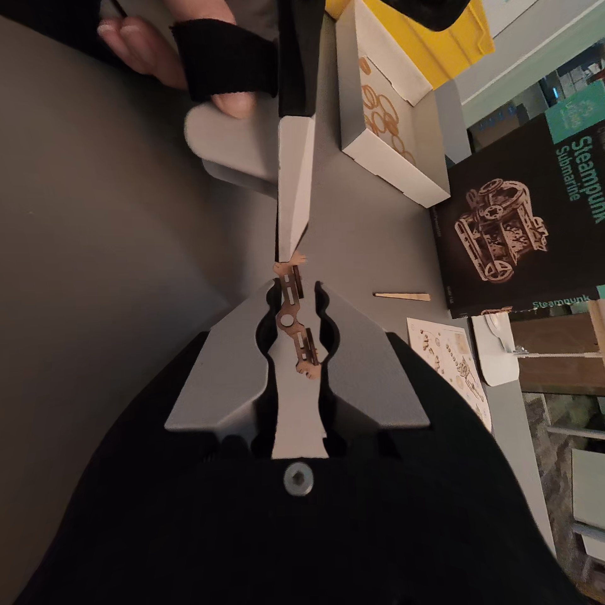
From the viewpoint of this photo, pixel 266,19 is 0.111 metres away.
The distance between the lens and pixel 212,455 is 0.062 metres.
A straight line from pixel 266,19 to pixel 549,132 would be 0.312 metres long.
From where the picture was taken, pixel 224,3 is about 0.096 metres away.
